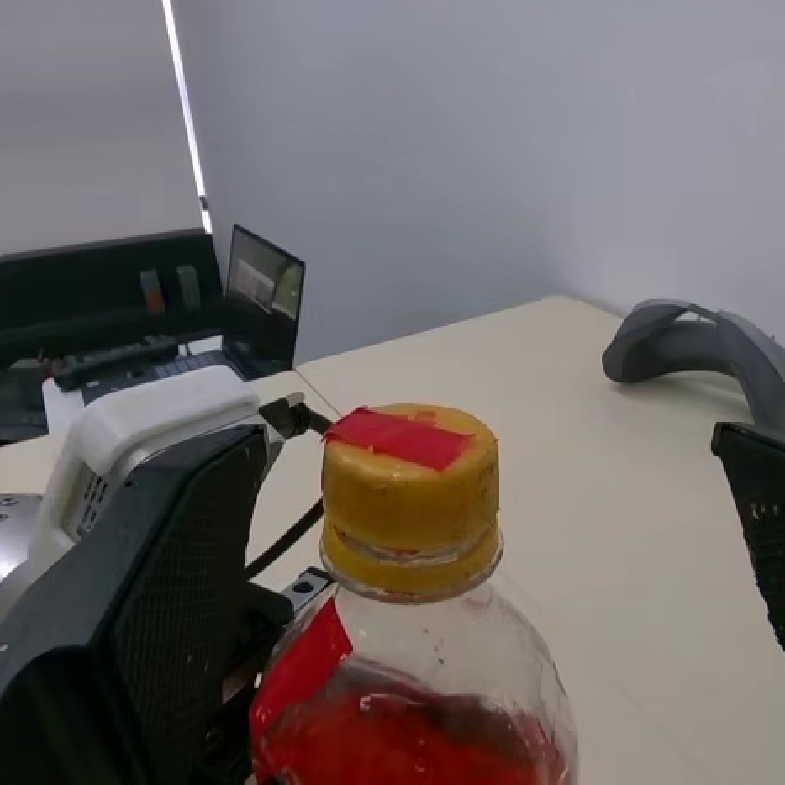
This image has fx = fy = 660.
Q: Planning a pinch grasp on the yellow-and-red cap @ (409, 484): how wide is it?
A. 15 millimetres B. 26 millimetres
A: B.
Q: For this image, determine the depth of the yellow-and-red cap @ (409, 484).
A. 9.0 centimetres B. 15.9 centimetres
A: A.
